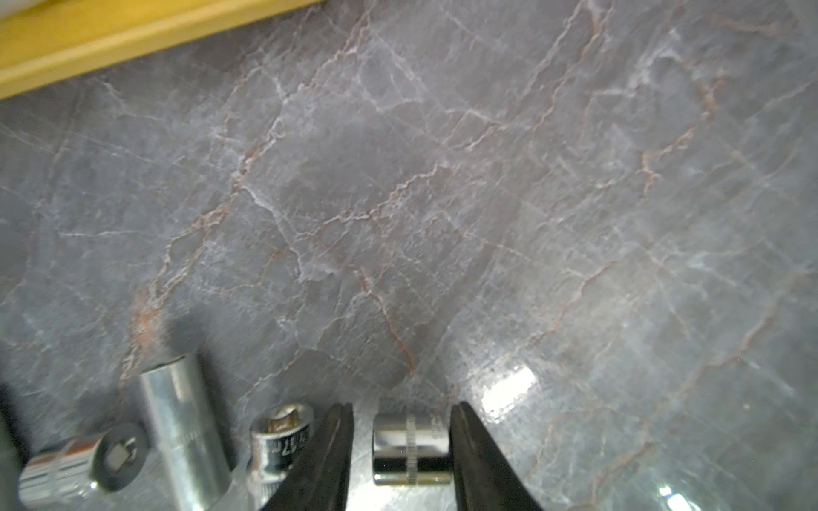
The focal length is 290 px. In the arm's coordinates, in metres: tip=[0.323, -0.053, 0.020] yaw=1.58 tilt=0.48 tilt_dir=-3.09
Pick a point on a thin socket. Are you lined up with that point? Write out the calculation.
Thin socket: at (174, 394)
Going straight down, the gripper lands at: (402, 416)
Gap right in the image ≈ -0.075 m
Gap up in the image ≈ 0.007 m
Image right, in the arm's axes = (cos(yaw), sin(yaw)) = (cos(1.58), sin(1.58)) = (-0.009, 1.000)
Image up, in the arm's axes = (-sin(yaw), cos(yaw)) = (-1.000, -0.009)
Move = gap right * image right + gap up * image up = -0.075 * (-0.009, 1.000) + 0.007 * (-1.000, -0.009) = (-0.006, -0.075) m
Target = tip + move = (0.323, -0.053) + (-0.006, -0.075) = (0.317, -0.128) m
Length of the move = sqrt((-0.006)^2 + (-0.075)^2) = 0.075 m
Lined up (within 0.02 m)? 0.075 >= 0.02, so no
